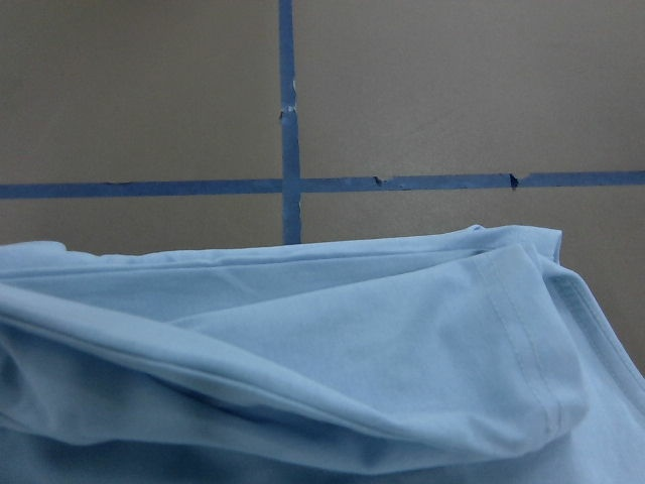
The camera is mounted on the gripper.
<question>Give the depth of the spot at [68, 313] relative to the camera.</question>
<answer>204 millimeters</answer>
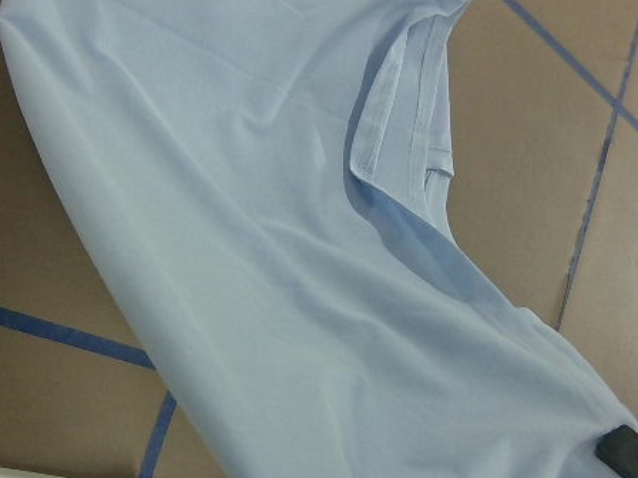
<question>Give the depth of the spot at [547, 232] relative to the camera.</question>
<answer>674 millimeters</answer>
